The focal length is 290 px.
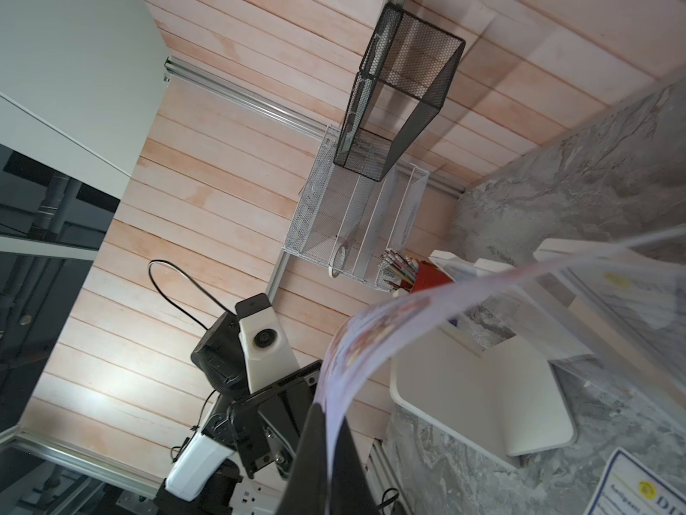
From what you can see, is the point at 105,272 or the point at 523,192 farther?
the point at 105,272

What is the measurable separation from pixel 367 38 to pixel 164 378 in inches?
37.63

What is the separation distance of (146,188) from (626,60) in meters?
1.081

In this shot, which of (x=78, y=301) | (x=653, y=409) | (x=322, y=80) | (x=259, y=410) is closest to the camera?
(x=259, y=410)

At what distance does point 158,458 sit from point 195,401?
179mm

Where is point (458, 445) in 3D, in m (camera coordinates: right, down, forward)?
(0.206, 0.313, 0.530)

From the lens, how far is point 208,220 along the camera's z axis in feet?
2.798

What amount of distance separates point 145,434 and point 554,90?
1231mm

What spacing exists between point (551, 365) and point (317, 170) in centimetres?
63.5

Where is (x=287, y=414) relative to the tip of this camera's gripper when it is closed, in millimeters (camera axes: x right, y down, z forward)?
(-47, 73, 146)

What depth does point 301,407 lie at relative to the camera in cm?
24.1

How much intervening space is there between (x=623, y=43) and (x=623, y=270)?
45.0 centimetres

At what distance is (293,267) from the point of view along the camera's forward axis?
873 mm

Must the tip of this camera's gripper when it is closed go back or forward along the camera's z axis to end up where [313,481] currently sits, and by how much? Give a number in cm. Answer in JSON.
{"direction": "back", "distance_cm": 3.4}

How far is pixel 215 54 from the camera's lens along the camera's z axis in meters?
0.763

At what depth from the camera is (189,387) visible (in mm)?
823

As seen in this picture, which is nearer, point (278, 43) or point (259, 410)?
point (259, 410)

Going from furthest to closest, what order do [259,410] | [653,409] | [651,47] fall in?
[651,47] → [653,409] → [259,410]

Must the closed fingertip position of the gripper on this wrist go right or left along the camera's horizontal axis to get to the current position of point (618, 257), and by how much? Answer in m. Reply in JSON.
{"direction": "right", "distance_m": 0.142}

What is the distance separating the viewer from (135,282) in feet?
2.682

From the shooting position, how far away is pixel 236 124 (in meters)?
0.875

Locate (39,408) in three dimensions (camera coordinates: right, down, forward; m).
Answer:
(-0.860, 0.399, 0.769)

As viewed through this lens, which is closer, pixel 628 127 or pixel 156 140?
pixel 628 127

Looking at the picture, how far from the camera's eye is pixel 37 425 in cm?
76.6

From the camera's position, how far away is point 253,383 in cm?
25.8

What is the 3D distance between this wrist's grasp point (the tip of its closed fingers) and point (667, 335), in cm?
22.3

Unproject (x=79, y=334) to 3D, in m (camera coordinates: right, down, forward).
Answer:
(-0.762, 0.209, 0.790)
